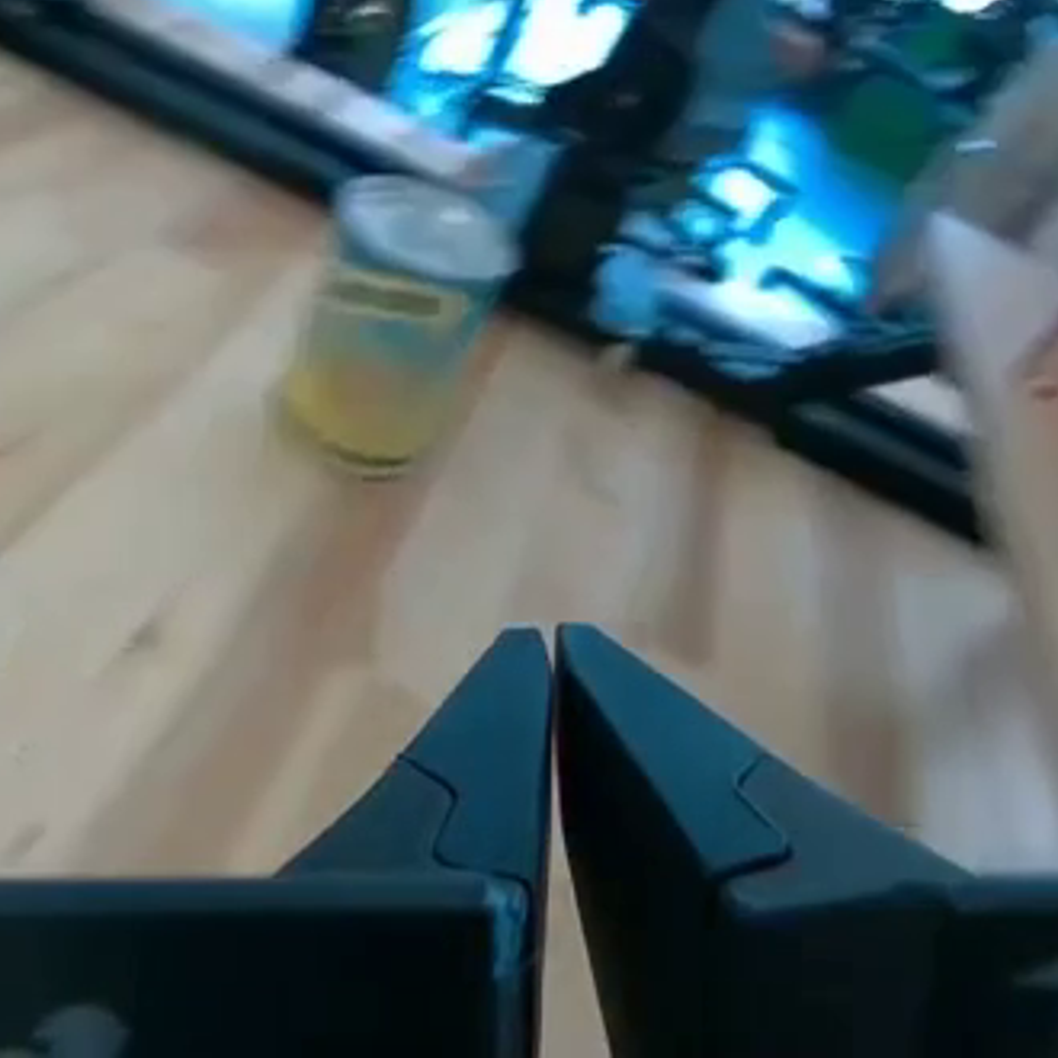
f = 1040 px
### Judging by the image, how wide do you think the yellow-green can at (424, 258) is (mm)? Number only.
61

